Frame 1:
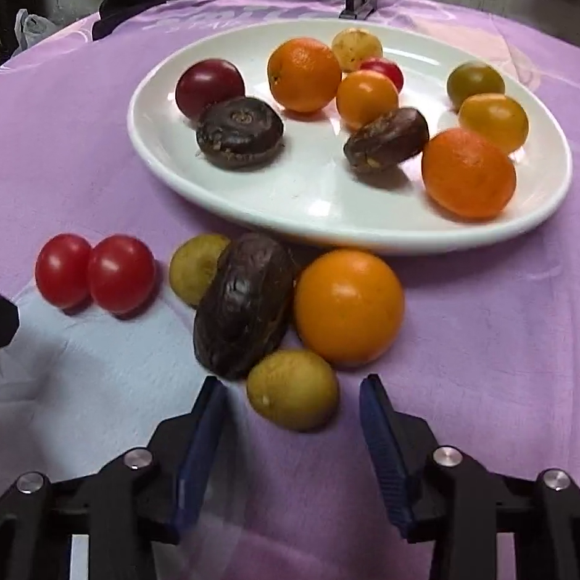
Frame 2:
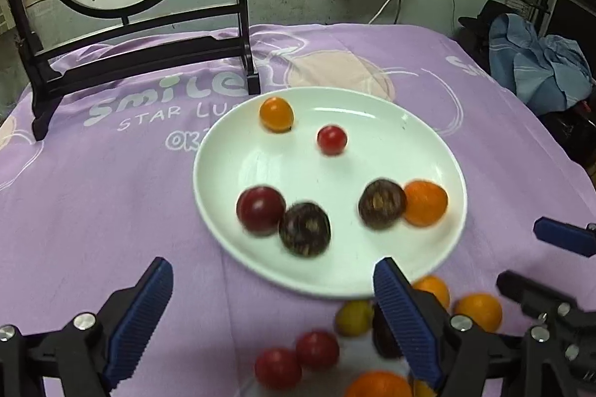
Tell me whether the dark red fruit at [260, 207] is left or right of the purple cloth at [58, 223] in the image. right
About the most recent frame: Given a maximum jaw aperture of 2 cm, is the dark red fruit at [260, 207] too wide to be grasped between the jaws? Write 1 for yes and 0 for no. 1
